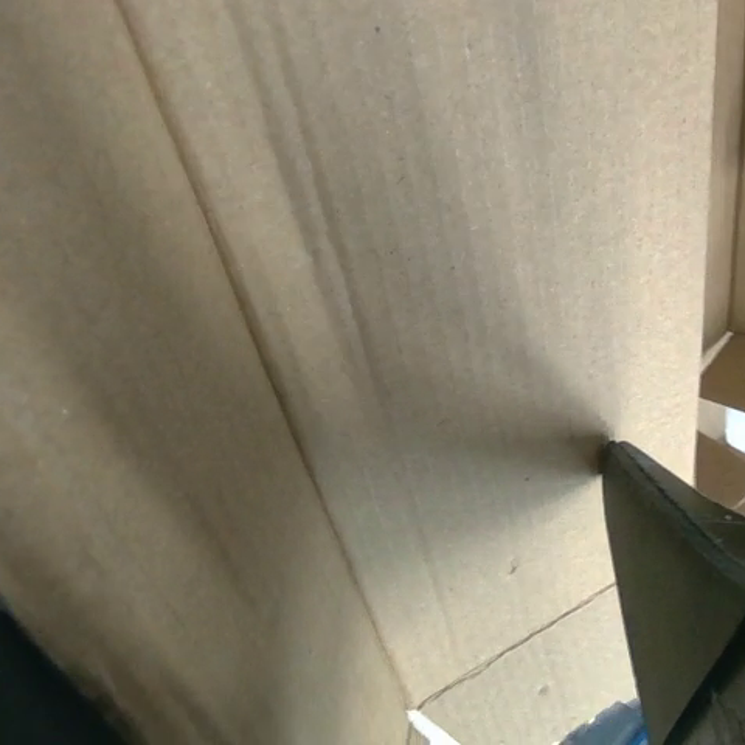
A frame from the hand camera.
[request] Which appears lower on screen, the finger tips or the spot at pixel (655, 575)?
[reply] the spot at pixel (655, 575)
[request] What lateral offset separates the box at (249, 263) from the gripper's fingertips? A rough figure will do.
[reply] 3 centimeters to the left
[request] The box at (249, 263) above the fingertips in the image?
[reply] yes
